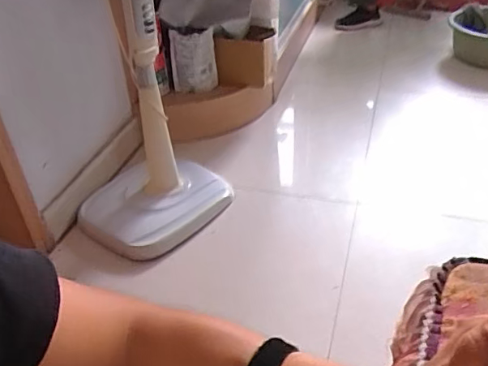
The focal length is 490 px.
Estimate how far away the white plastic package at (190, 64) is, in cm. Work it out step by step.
Endpoints: (194, 32), (194, 93)
Actual size ~ 19.6 cm
Size in pixels = 93 - 32 = 61 px
Distance from the camera = focal length * actual size / size in pixels = 490 * 19.6 / 61 = 157.4 cm
